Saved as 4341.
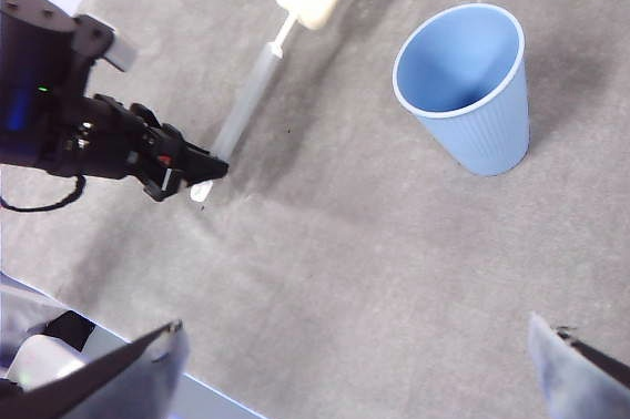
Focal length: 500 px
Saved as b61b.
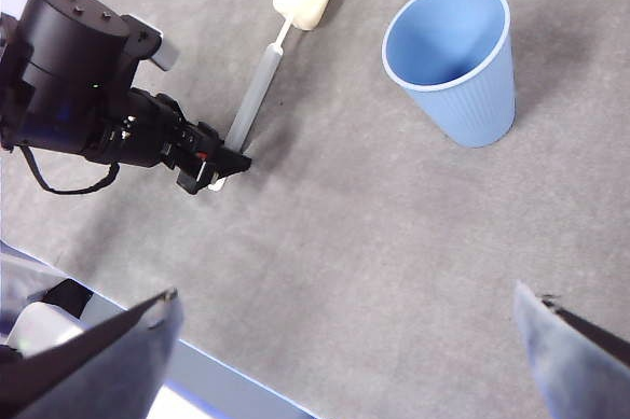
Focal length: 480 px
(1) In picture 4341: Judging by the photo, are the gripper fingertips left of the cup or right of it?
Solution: left
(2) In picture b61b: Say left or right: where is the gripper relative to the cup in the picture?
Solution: left
